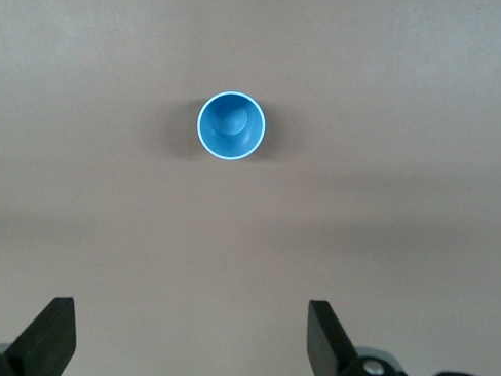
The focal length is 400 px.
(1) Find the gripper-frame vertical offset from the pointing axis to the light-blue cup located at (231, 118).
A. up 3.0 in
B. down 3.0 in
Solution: A. up 3.0 in
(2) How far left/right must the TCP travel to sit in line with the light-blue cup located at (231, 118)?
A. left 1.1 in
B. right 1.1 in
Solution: B. right 1.1 in
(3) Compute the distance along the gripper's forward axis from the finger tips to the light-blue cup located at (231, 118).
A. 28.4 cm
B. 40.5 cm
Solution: B. 40.5 cm
